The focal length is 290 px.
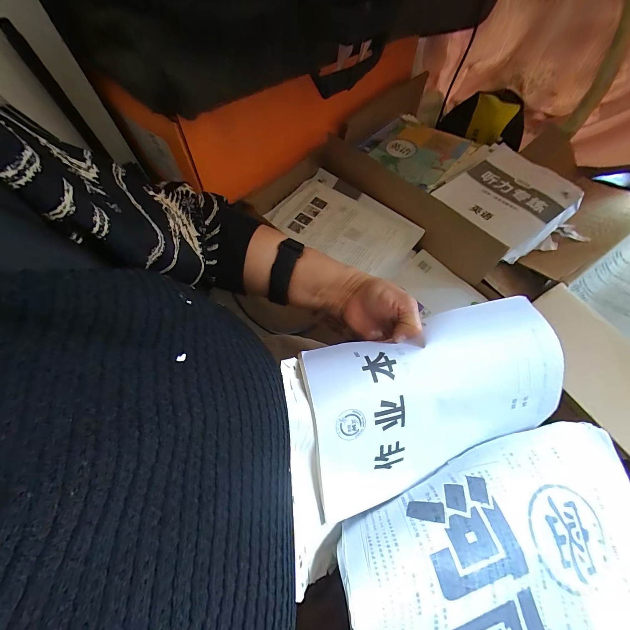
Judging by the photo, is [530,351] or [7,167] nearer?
[7,167]

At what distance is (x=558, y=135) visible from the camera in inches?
34.00

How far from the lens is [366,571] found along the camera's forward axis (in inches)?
9.25

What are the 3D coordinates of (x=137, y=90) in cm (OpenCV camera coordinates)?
(-25.3, -32.0, 41.3)

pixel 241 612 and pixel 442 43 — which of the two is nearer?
pixel 241 612

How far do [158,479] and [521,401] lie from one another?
1.161 feet

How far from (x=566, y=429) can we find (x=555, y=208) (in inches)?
23.02

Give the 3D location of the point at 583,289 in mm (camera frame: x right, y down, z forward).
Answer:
(601, -57, 649)

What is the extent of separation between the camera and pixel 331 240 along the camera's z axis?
2.095ft

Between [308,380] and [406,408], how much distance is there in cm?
9.8

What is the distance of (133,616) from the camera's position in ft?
0.386

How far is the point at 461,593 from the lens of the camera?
0.231m

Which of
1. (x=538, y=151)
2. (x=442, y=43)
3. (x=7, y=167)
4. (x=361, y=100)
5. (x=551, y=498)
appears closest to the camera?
(x=7, y=167)

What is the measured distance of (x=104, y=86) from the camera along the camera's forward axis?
1.590 feet

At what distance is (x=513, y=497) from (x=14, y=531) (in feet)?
1.150

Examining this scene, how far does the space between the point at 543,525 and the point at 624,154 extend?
1.024 meters

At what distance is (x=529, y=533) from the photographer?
0.257m

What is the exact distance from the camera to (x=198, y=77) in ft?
1.208

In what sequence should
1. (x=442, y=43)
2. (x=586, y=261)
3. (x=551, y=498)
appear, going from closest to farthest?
(x=551, y=498) → (x=586, y=261) → (x=442, y=43)

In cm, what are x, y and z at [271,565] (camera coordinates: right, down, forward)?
(-2.5, 14.6, 17.0)

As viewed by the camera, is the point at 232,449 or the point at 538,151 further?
the point at 538,151

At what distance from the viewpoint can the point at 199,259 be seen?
292mm

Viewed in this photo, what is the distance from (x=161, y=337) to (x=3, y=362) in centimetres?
6.2
